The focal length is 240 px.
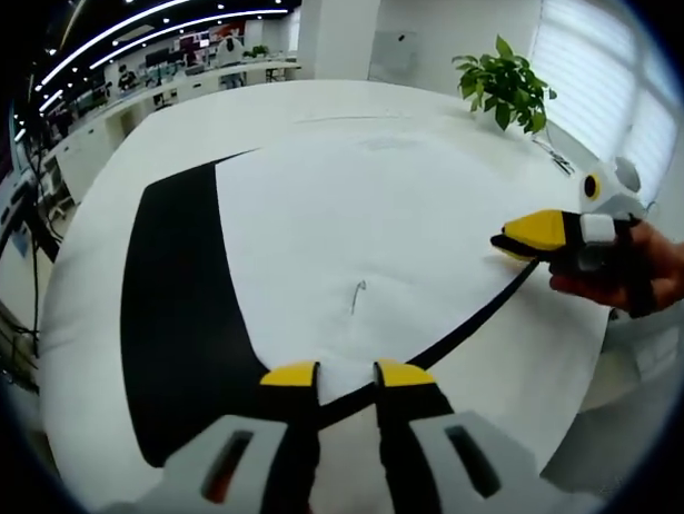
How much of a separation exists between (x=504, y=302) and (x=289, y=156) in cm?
28.9

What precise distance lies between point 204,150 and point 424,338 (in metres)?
0.380

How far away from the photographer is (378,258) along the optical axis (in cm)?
17.6

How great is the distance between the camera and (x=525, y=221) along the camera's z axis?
0.436 feet

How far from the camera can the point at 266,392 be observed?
0.080 m

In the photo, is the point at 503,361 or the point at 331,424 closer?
the point at 331,424

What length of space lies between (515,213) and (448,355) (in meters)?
0.224

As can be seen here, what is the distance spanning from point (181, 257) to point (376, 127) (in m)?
0.390

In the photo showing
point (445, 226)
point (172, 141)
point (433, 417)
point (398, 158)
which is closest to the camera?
point (433, 417)

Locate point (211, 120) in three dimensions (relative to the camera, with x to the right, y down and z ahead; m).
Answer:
(-0.289, -0.299, 0.395)

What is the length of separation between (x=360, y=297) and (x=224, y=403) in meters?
0.112

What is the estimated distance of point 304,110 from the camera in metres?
0.432

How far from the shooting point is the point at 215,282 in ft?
0.510

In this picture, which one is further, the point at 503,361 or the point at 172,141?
the point at 172,141

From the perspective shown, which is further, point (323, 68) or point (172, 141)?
point (323, 68)

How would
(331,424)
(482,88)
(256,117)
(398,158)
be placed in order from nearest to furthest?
1. (331,424)
2. (398,158)
3. (256,117)
4. (482,88)

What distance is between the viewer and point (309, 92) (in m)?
0.579

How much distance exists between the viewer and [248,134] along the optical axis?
0.334 metres

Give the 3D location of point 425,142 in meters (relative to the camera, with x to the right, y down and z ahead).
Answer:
(0.142, -0.195, 0.349)

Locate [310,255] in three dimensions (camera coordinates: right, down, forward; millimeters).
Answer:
(-23, -1, 175)

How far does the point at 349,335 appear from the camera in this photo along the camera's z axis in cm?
13.7

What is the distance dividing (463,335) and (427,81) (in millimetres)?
3151

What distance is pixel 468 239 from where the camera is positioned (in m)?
0.196
